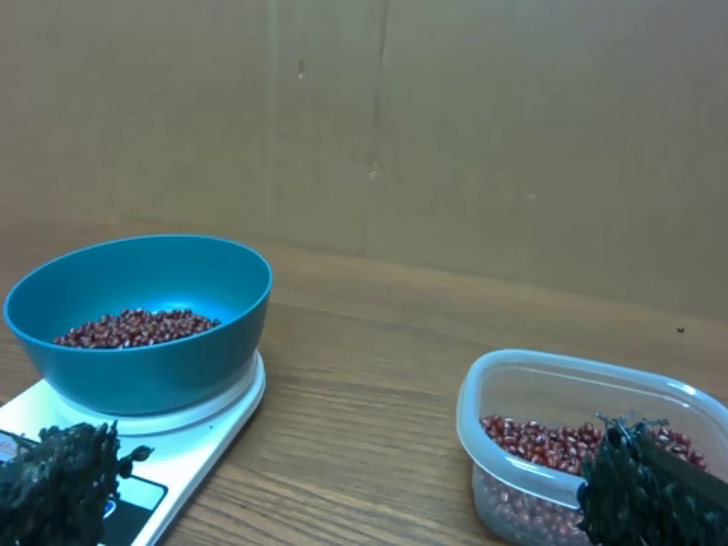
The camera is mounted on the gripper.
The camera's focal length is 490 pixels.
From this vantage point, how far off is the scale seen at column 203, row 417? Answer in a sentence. The scale seen at column 203, row 417 appears at a camera distance of 319 millimeters.
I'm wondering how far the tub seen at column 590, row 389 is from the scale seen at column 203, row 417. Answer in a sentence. The straight-line distance between the scale seen at column 203, row 417 and the tub seen at column 590, row 389 is 258 millimeters.
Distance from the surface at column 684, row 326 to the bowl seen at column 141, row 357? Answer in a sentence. The distance from the bowl seen at column 141, row 357 to the surface at column 684, row 326 is 548 millimeters.
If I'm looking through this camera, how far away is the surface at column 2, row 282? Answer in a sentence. Relative to the camera, the surface at column 2, row 282 sits at a depth of 527 millimeters.
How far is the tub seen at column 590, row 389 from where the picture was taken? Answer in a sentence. From where the picture was taken, the tub seen at column 590, row 389 is about 332 millimeters away.
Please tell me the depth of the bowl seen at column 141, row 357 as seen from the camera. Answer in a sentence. The camera is separated from the bowl seen at column 141, row 357 by 267 millimeters.
